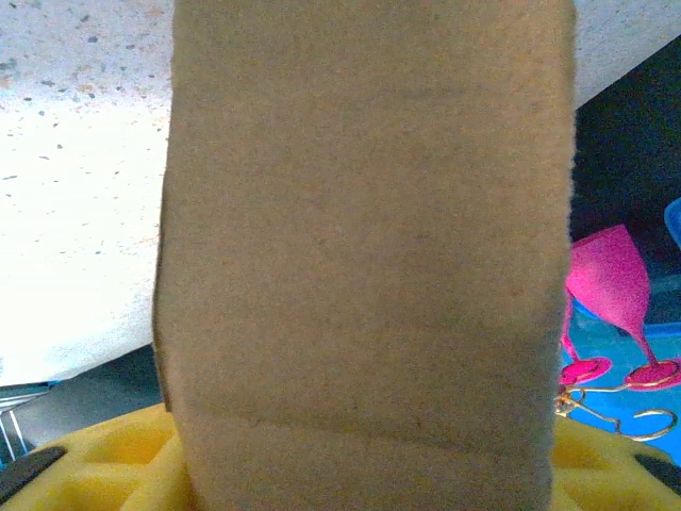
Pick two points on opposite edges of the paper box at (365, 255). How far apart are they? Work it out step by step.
True span: about 5.6 cm
Edges: (160, 255), (568, 255)
Apparent span = 568 - 160 = 408 px
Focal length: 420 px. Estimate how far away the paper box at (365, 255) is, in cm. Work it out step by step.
Depth = focal length * true span / apparent span = 420 * 5.6 / 408 = 5.8 cm
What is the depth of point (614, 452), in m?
0.06
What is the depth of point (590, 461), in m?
0.06
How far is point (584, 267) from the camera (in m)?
0.45
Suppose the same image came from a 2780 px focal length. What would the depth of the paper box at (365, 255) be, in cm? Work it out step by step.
Depth = focal length * true span / apparent span = 2780 * 5.6 / 408 = 38.2 cm
